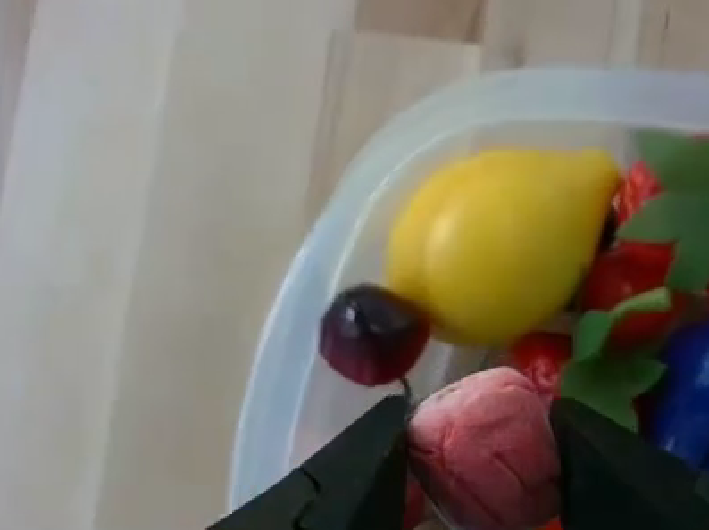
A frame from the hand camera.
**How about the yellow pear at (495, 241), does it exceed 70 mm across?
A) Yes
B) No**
B

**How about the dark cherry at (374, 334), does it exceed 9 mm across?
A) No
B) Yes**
B

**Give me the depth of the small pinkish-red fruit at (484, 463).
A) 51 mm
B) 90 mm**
B

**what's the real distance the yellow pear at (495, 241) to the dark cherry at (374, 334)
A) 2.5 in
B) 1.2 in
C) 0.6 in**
B

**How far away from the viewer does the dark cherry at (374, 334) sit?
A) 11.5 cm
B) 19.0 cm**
A

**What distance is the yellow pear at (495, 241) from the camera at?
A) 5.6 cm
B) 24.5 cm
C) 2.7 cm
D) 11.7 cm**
D

